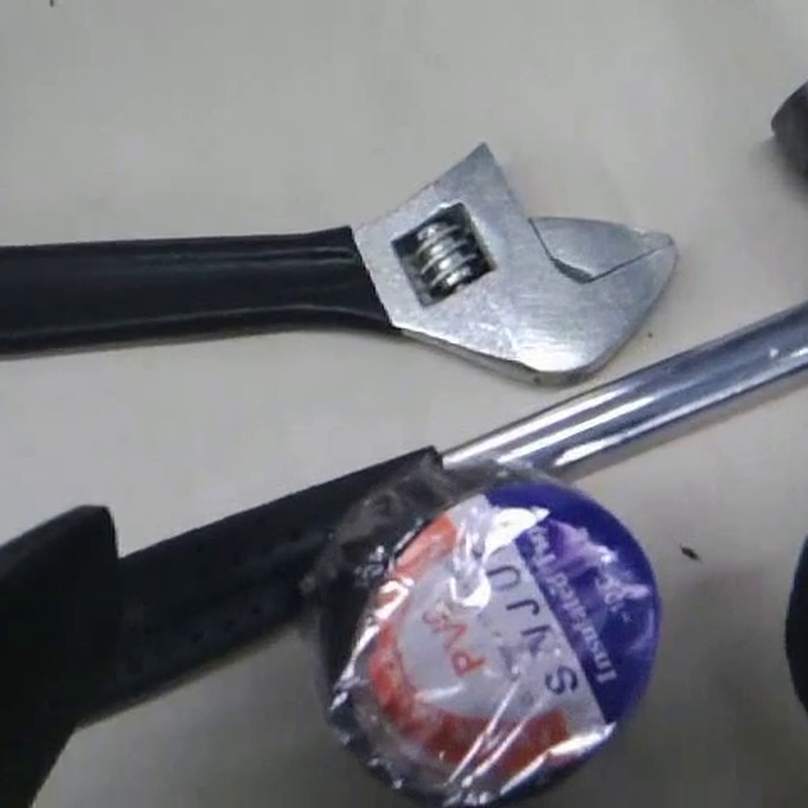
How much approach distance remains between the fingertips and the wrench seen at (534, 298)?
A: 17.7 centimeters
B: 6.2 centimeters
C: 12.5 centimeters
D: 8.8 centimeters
B
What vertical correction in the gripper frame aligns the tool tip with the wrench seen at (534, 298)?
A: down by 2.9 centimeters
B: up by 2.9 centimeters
B
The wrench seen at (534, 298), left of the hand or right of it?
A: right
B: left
A
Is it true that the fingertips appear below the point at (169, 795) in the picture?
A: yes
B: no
B
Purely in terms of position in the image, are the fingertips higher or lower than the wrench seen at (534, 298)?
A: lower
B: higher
A
